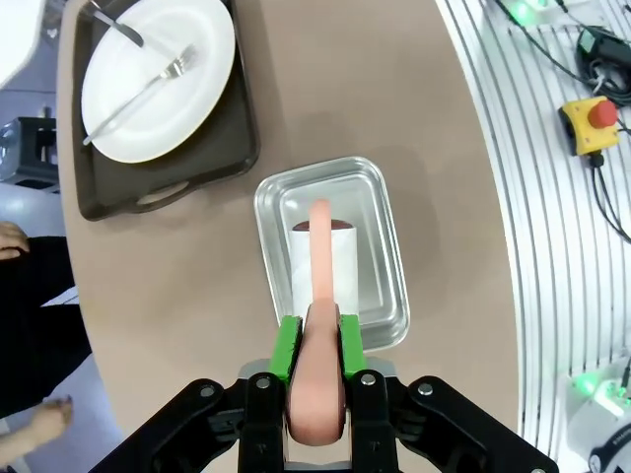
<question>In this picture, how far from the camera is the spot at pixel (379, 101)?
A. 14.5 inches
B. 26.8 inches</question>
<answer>A.</answer>
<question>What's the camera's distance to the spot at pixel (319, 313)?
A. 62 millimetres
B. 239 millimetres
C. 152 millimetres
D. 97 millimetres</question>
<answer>C.</answer>
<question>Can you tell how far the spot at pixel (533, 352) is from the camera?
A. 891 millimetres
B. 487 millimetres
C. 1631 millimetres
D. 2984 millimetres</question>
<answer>B.</answer>
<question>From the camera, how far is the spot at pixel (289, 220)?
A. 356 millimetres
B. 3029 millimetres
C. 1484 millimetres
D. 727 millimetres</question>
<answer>A.</answer>
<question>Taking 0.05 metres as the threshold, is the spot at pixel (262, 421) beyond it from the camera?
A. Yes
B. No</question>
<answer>A.</answer>
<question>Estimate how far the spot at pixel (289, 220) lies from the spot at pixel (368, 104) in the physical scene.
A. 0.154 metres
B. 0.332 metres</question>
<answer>A.</answer>
